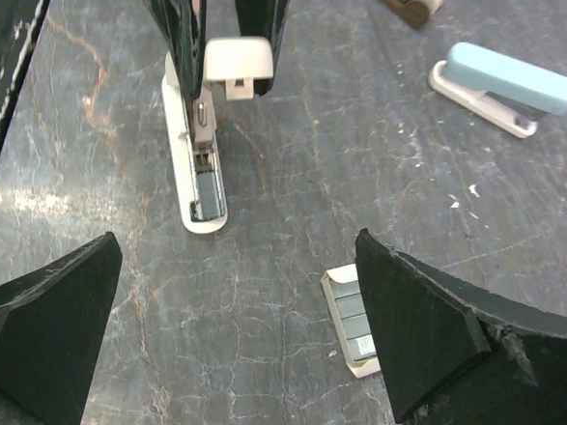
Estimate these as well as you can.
### Find the true width of the teal stapler at 488,81.
Probably around 2.1 inches.

### How far into the scene is the teal stapler at 488,81, counting from the camera?
That's 13.2 inches.

